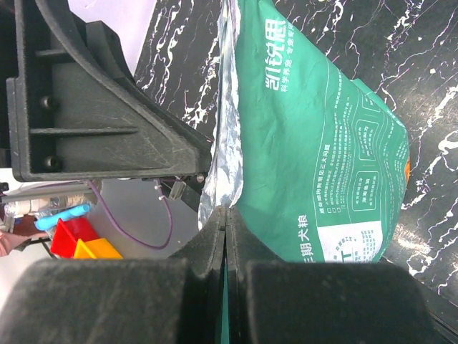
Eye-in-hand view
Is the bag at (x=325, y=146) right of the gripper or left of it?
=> right
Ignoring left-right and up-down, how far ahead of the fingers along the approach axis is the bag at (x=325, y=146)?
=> 42 millimeters
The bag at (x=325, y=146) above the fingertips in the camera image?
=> yes
